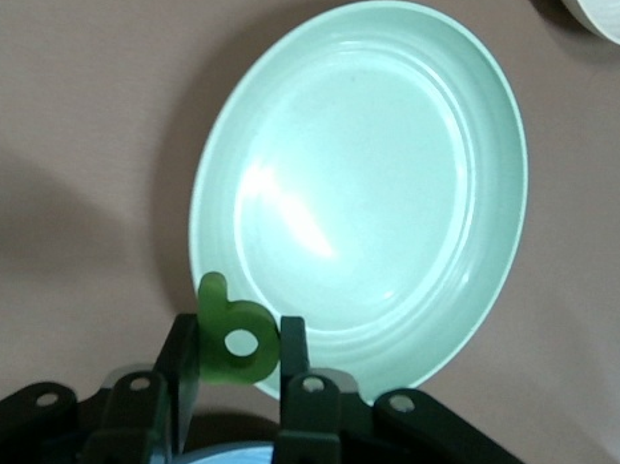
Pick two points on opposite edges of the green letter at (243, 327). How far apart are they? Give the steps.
Physical size ≈ 2.2 cm
Opposite edges: (198, 327), (277, 327)
Apparent size = 277 − 198 = 79 px
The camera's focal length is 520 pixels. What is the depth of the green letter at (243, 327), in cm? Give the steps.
Distance from the camera = focal length × physical size / apparent size = 520 × 2.2 / 79 = 14.5 cm
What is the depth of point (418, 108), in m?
0.28
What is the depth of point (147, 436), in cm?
9.2
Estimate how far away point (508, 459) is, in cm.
9.3
